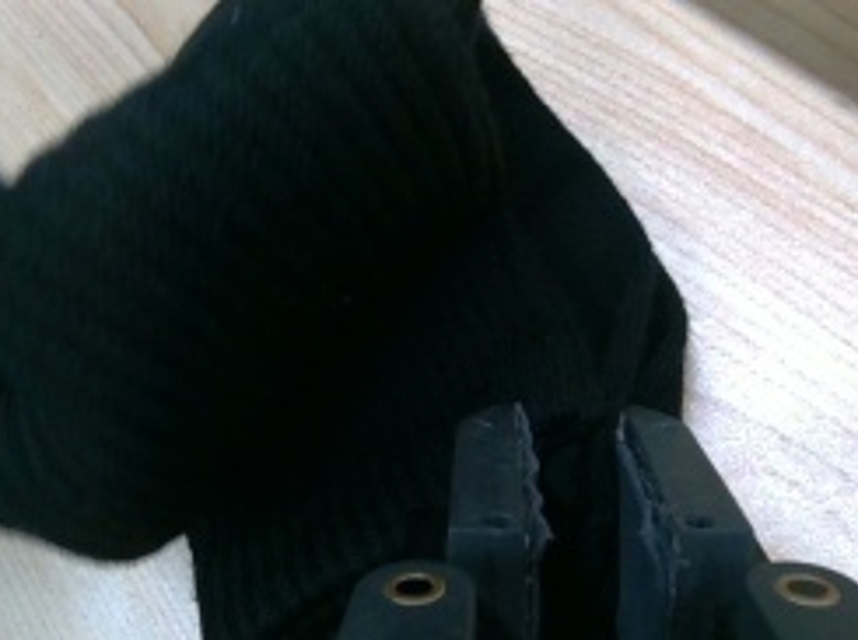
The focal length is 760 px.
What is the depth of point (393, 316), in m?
0.101
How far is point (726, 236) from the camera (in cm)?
12.7
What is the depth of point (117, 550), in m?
0.096
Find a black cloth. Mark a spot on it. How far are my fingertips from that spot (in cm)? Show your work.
Where the fingertips would meet: pixel (563, 463), depth: about 11.2 cm
Black cloth: pixel (316, 257), depth: about 8.1 cm
Ahead = object depth - fingertip depth = 8.1 - 11.2 = -3.1 cm
Right of the fingertips: about -2.9 cm
Down from the fingertips: about -2.4 cm
Total distance = sqrt(ahead^2 + right^2 + down^2) = sqrt((-3.1)^2 + (-2.9)^2 + (-2.4)^2) = 4.9 cm
